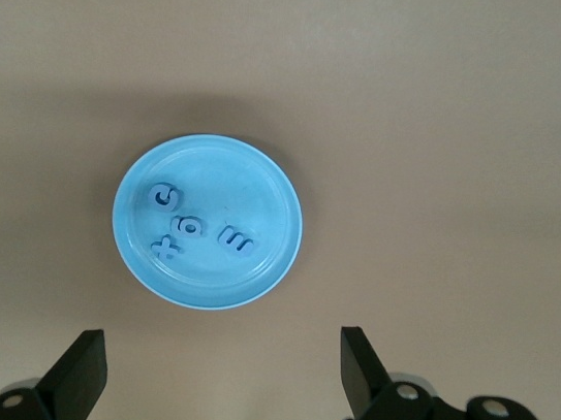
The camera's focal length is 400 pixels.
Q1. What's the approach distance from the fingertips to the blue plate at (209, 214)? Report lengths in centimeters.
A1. 27.3 cm

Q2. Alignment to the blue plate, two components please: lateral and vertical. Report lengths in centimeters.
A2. 3.0 cm to the left, 0.1 cm up

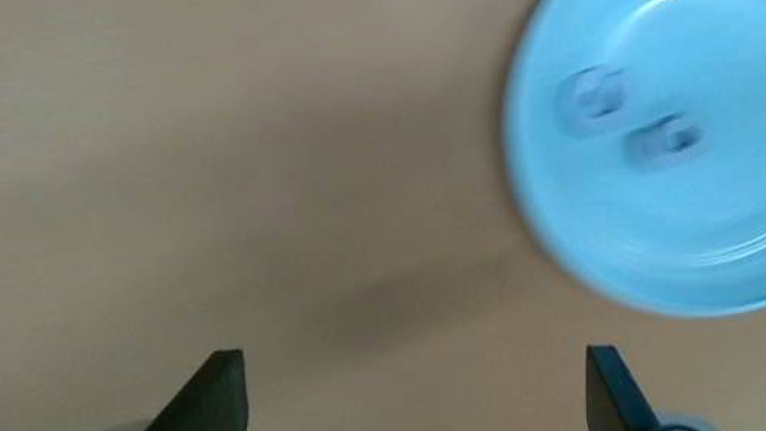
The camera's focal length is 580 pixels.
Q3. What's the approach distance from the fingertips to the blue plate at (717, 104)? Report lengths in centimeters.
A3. 12.3 cm

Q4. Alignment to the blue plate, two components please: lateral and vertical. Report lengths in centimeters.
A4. 14.0 cm to the right, 6.7 cm up

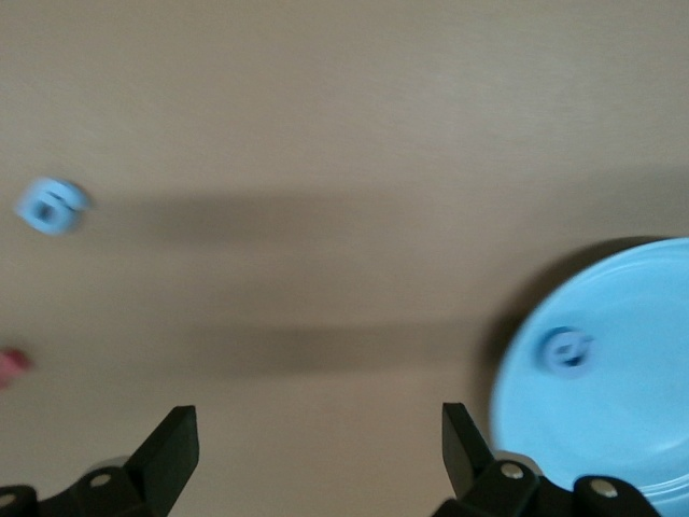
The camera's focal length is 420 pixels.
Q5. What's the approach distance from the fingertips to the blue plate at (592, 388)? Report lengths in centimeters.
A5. 9.4 cm

